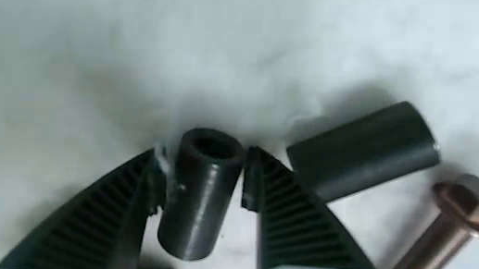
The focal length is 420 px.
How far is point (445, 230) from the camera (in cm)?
11.9
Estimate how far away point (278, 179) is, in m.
0.111
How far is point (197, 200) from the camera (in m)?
0.114
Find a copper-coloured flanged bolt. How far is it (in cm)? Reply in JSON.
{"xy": [433, 237], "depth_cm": 12.1}
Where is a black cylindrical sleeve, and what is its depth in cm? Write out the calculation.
Pixel: (200, 195)
Edges: (174, 256), (220, 131)
Apparent span = √((220 − 174)² + (256 − 131)²) = 133 px
Physical span ≈ 3.9 cm
Distance from the camera = focal length × physical span / apparent span = 420 × 3.9 / 133 = 12.3 cm
